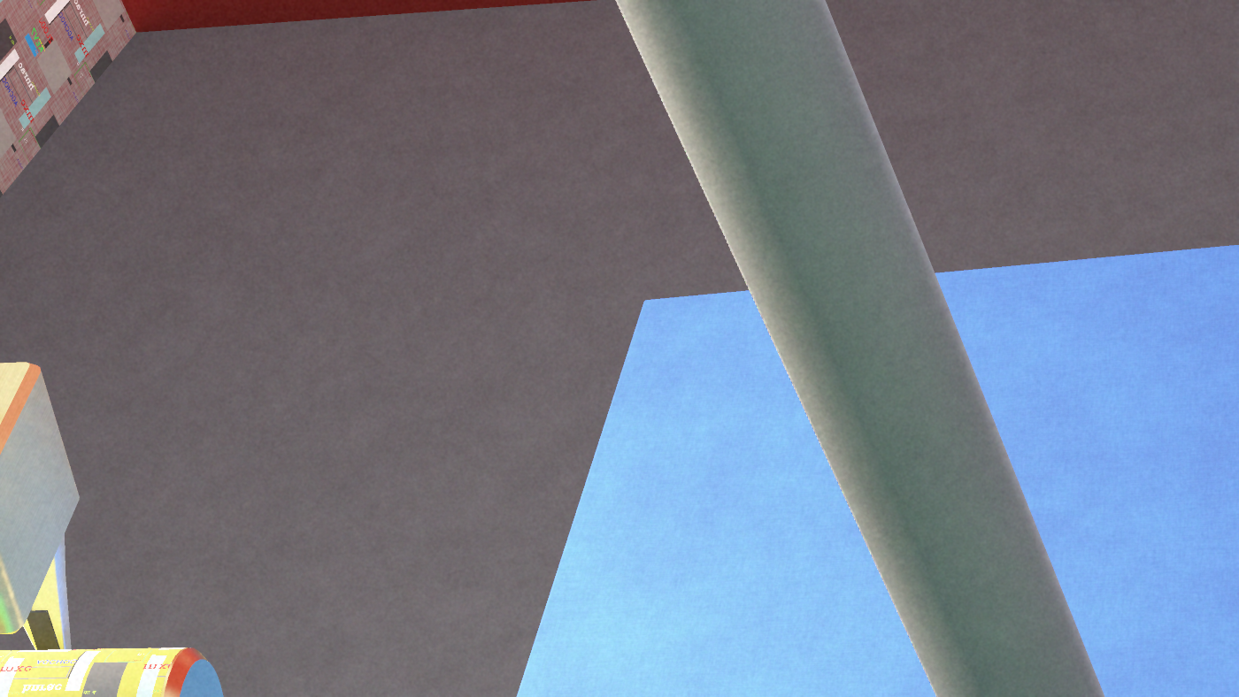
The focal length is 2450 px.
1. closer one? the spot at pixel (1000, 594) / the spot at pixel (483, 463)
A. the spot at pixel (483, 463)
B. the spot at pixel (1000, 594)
B
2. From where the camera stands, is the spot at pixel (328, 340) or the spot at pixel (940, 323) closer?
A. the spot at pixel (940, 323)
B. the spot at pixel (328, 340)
A
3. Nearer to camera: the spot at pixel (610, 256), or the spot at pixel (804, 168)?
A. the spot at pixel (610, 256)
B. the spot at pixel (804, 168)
B
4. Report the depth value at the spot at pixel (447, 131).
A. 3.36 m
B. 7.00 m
A
